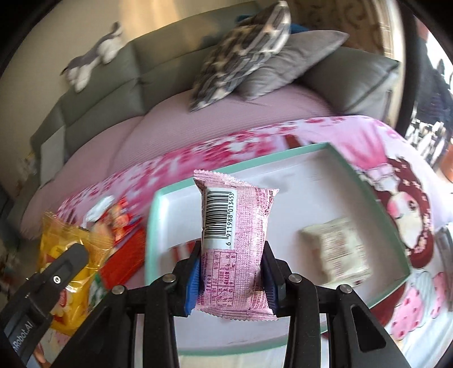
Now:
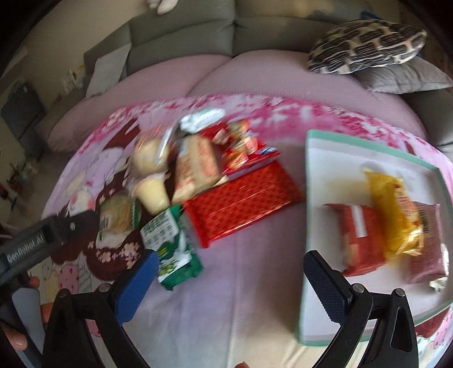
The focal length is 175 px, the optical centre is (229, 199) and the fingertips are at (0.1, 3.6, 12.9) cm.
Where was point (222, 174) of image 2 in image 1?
[113, 246]
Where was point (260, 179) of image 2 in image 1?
[131, 244]
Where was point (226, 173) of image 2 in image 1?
[114, 245]
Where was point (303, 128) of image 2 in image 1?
[168, 183]
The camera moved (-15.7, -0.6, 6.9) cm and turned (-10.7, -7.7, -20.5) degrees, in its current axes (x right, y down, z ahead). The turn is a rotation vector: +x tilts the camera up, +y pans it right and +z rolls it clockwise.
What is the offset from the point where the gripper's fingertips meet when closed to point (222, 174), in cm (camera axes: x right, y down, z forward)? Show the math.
Same point in image 1: (113, 246)
Lens distortion: too large to triangulate
Depth by eye: about 19.2 cm
Right of the camera = (x - centre x) * depth / focal length = (222 - 229) * 19.2 / 175 = -0.8 cm
Down from the camera = (y - centre y) * depth / focal length = (174 - 199) * 19.2 / 175 = -2.7 cm
From the fingertips = (right, down, depth) - fingertips = (-0.8, -2.7, 19.2) - (0.1, 3.6, 12.9) = (-0.9, -6.3, 6.3) cm
Would the fingertips close on that exact spot? no
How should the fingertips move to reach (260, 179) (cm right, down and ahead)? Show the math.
Same point in image 1: (131, 244)
Lens distortion: too large to triangulate
Depth by eye: about 18.7 cm
Right of the camera = (x - centre x) * depth / focal length = (260 - 229) * 18.7 / 175 = 3.3 cm
Down from the camera = (y - centre y) * depth / focal length = (179 - 199) * 18.7 / 175 = -2.1 cm
From the fingertips = (right, down, depth) - fingertips = (3.3, -2.1, 18.7) - (0.1, 3.6, 12.9) = (3.2, -5.7, 5.8) cm
Would the fingertips close on that exact spot? no
